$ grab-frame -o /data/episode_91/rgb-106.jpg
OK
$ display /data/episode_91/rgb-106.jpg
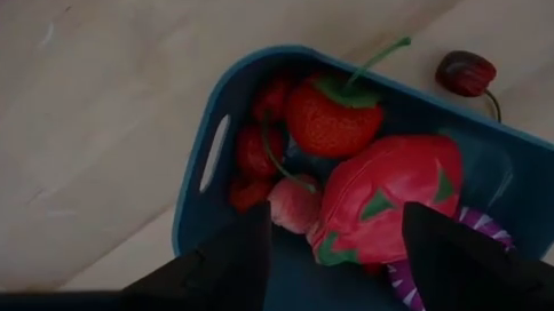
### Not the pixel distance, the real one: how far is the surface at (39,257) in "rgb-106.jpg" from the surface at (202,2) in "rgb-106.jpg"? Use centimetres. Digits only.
18.2

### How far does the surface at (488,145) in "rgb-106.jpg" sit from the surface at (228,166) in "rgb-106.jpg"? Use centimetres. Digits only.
12.4

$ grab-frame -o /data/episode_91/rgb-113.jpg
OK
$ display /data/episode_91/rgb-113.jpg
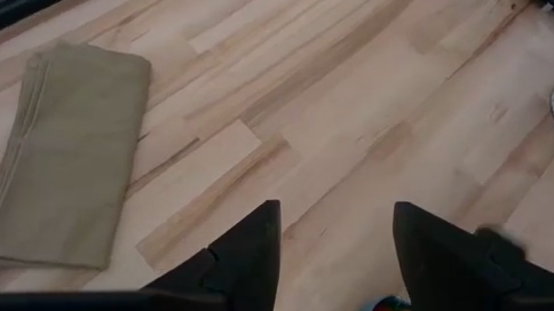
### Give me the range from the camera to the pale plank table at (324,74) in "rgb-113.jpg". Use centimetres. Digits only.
48.7

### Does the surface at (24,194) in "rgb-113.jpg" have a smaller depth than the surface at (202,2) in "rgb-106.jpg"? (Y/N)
N

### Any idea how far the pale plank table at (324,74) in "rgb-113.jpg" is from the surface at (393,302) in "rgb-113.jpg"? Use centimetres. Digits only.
28.8

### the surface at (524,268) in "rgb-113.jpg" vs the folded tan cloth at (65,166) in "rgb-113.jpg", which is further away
folded tan cloth at (65,166) in "rgb-113.jpg"

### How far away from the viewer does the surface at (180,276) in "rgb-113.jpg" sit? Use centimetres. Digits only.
6.4

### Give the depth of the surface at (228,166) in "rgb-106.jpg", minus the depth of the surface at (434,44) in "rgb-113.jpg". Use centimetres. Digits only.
-36.3

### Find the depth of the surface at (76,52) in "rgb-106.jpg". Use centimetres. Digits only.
18.8

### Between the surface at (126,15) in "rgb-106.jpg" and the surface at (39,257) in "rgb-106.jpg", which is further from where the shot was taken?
surface at (39,257) in "rgb-106.jpg"

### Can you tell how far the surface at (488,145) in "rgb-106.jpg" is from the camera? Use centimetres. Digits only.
17.1

